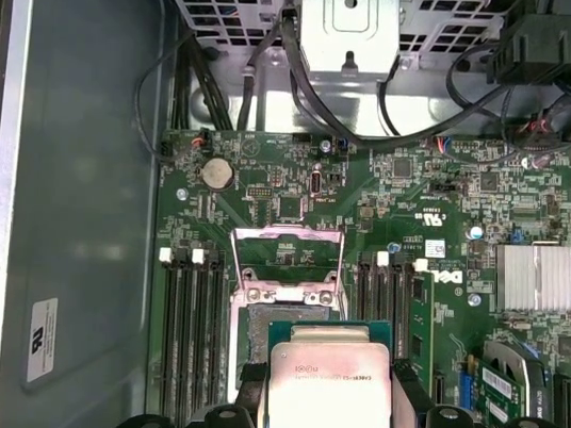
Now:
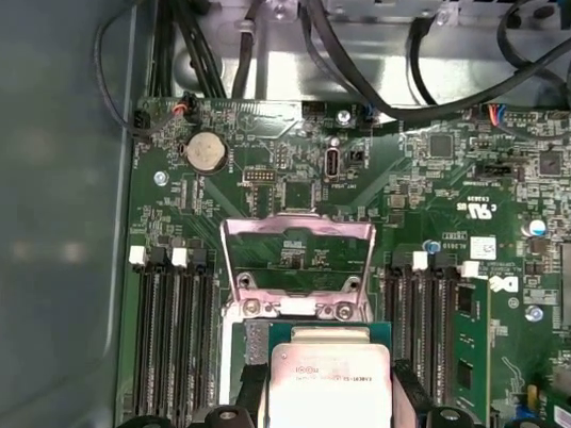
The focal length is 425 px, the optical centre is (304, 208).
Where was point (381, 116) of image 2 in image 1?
[355, 145]
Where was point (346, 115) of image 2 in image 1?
[328, 144]
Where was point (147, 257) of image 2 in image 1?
[172, 256]
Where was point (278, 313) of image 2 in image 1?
[274, 299]
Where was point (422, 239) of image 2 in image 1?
[387, 241]
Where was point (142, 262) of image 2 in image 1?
[169, 260]
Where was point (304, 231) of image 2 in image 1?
[293, 236]
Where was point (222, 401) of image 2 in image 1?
[230, 371]
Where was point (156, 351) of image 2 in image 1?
[179, 329]
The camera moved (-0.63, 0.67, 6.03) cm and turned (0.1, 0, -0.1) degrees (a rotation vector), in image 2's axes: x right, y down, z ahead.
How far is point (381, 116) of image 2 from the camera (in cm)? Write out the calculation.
In image 1: (355, 145)
Lens distortion: small
Corrected for the turn = (355, 145) rotated by (-0.1, 0, 0.1) degrees = (355, 146)
Shift in y = 146 − 116 = 30 px
Pixels from centre = 146 − 208 = -62 px
Depth = (focal length × move down − pixels from centre × move ahead) ÷ shift = (425 × 0.67 − (-62) × 6.03) ÷ 30 = (284.75 − (-373.86)) ÷ 30 = 658.61 ÷ 30 = 22.0 cm
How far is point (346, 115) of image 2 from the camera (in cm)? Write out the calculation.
In image 1: (328, 144)
Lens distortion: small
Corrected for the turn = (328, 144) rotated by (-0.1, 0, 0.1) degrees = (328, 145)
Shift in y = 145 − 115 = 30 px
Pixels from centre = 145 − 208 = -63 px
Depth = (focal length × move down − pixels from centre × move ahead) ÷ shift = (425 × 0.67 − (-63) × 6.03) ÷ 30 = (284.75 − (-379.89)) ÷ 30 = 664.64 ÷ 30 = 22.2 cm
